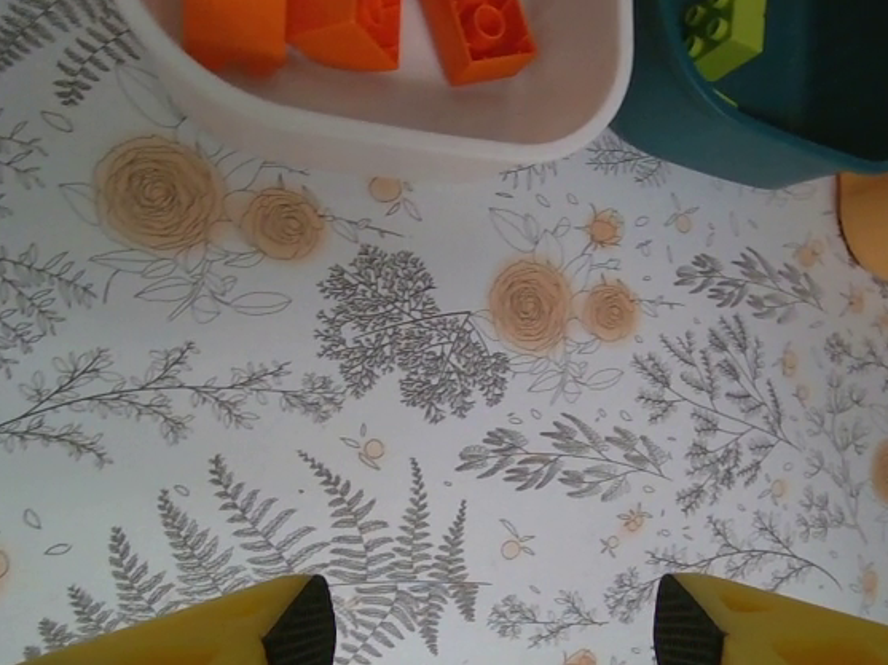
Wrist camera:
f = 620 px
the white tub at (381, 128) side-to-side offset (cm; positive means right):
-3.1
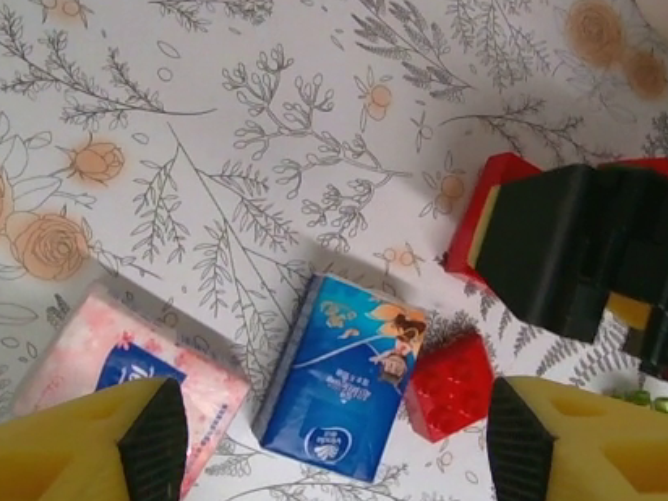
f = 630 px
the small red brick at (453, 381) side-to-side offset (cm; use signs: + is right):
5.6
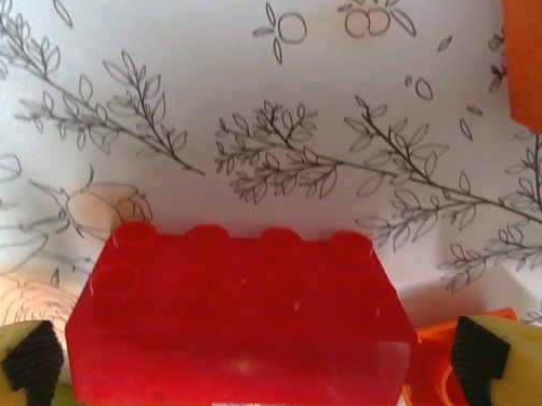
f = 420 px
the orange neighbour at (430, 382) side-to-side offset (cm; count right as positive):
4.2
